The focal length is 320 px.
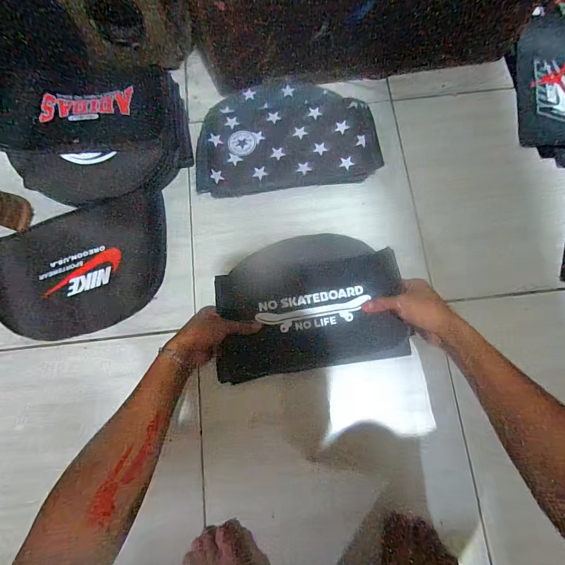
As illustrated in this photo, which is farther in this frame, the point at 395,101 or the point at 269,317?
the point at 395,101

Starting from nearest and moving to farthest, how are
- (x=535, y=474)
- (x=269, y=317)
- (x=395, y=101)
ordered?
(x=535, y=474) → (x=269, y=317) → (x=395, y=101)

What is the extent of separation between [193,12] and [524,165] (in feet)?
2.113

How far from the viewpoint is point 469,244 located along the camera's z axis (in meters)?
0.545

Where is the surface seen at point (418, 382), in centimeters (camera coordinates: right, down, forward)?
(21.4, 15.8, 51.1)

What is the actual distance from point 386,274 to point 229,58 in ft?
1.623

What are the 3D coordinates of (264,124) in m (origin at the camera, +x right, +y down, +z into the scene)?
(-0.032, -0.280, 0.574)

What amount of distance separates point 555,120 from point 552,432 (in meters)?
0.586

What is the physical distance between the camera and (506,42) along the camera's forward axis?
608mm

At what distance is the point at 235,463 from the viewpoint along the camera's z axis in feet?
1.660

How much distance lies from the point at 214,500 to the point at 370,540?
0.232 meters

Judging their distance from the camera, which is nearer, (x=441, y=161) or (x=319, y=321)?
(x=319, y=321)

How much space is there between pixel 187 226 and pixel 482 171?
53.2 centimetres

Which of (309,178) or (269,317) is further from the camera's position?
(309,178)

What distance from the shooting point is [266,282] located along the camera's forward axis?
50.2cm

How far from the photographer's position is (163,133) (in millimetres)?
579

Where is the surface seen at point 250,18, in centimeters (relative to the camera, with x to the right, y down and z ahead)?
(-5.7, -46.9, 57.5)

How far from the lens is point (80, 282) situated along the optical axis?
21.16 inches

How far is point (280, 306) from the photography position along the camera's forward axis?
1.637 feet

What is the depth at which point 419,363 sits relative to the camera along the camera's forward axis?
20.05 inches

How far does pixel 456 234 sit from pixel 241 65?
502 mm

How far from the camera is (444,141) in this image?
596 mm

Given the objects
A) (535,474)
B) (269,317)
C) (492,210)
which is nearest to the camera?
(535,474)
